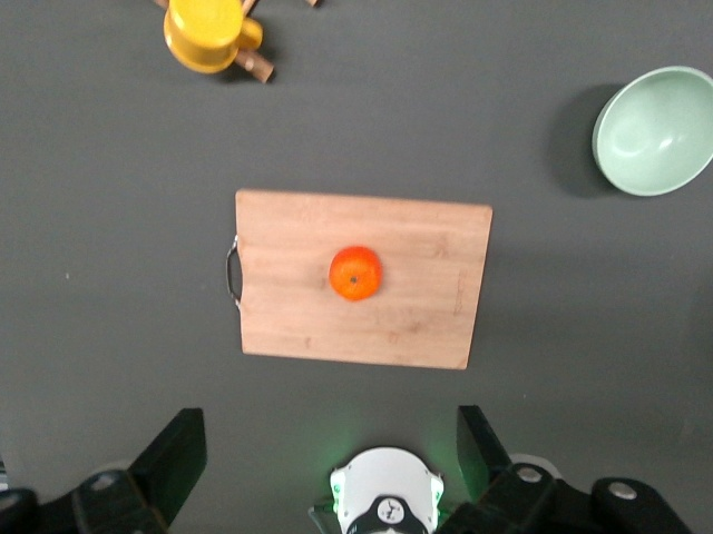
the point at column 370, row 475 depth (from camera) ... 66.6cm
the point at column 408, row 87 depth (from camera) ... 51.7cm
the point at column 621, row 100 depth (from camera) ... 50.0cm
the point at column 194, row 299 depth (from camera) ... 62.2cm
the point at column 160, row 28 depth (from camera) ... 50.7cm
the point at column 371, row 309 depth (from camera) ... 60.4cm
